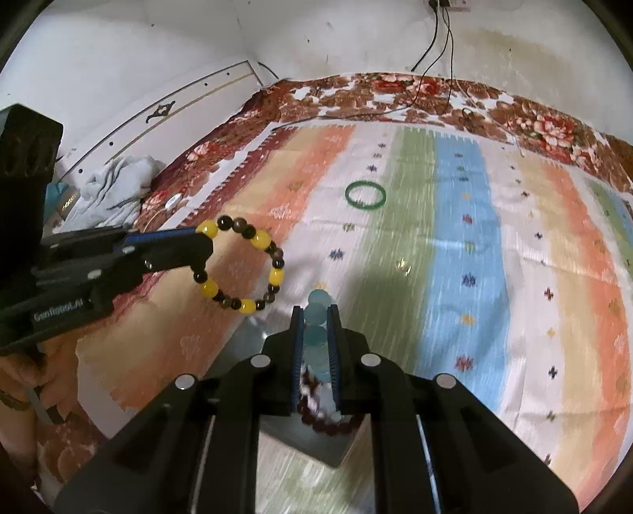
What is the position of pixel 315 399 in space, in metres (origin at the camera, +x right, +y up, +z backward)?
(-0.001, -0.148, -0.222)

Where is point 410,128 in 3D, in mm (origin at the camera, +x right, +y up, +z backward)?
(259, 354, -569)

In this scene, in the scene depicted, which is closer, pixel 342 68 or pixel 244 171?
pixel 244 171

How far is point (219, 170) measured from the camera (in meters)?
0.599

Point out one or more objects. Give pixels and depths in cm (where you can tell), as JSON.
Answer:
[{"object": "green bangle", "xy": [366, 193]}, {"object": "yellow-and-black bead bracelet", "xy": [240, 266]}, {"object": "striped cloth", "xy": [455, 252], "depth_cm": 30.8}, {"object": "pale teal bead bracelet", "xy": [317, 311]}]

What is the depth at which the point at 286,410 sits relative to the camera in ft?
0.217

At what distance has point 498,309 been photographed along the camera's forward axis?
0.783 feet

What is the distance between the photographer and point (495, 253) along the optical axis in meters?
0.289

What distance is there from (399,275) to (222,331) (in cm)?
24.0

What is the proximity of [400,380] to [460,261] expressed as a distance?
288mm

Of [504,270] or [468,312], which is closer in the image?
[468,312]

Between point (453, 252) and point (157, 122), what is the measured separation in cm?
100.7

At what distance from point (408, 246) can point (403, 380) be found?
28.9 cm

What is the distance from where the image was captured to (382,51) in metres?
0.723

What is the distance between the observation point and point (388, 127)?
1.927 ft

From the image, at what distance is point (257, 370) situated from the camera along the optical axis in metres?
0.075

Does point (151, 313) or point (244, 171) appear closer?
point (151, 313)

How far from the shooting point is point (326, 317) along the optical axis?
0.387 ft
